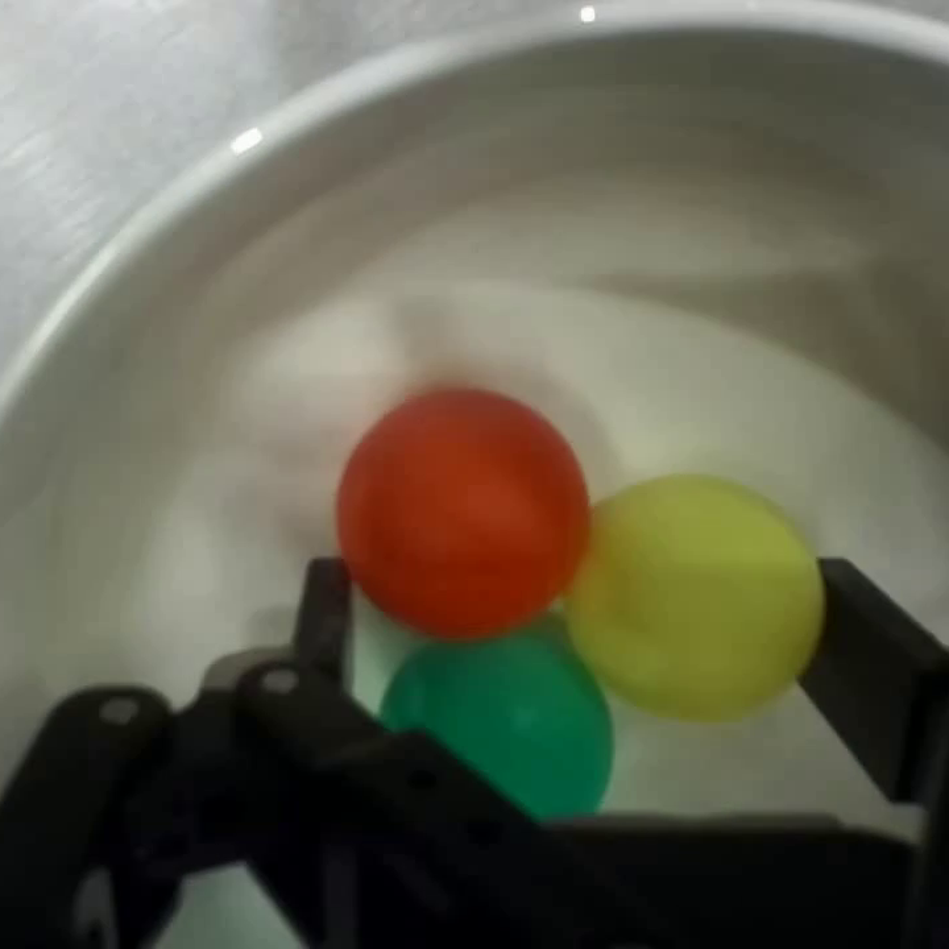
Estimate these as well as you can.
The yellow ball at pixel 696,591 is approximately 3.8 cm in width.
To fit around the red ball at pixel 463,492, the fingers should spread 4.1 cm.
